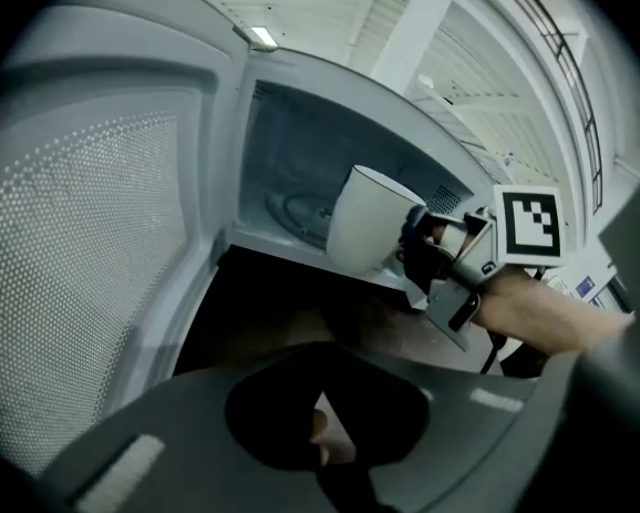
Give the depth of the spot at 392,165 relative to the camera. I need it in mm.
It's roughly 353 mm from the lens.
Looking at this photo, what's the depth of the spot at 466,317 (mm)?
Approximately 133 mm.
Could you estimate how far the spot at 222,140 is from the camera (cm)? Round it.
That's 11 cm.
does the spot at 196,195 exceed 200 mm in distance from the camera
No.
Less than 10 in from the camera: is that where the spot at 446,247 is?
Yes.
